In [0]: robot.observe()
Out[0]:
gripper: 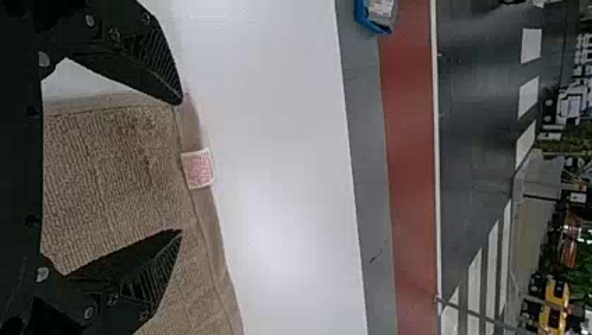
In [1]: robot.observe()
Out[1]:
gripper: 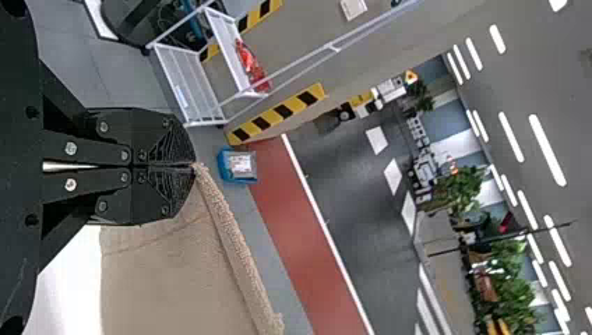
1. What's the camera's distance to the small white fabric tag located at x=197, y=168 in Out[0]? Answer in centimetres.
21.6 centimetres
